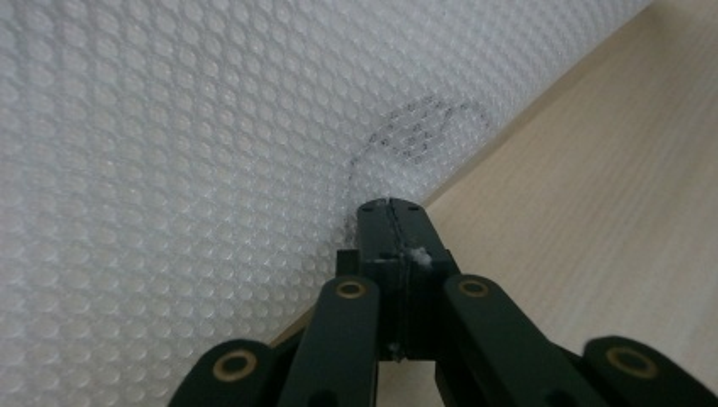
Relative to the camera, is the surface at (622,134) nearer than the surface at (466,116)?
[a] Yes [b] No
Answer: b
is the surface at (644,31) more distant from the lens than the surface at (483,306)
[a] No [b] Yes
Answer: b
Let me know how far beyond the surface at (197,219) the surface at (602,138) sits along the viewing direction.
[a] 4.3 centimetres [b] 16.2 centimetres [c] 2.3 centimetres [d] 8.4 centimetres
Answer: a
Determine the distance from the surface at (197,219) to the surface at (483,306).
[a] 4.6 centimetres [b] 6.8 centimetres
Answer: b
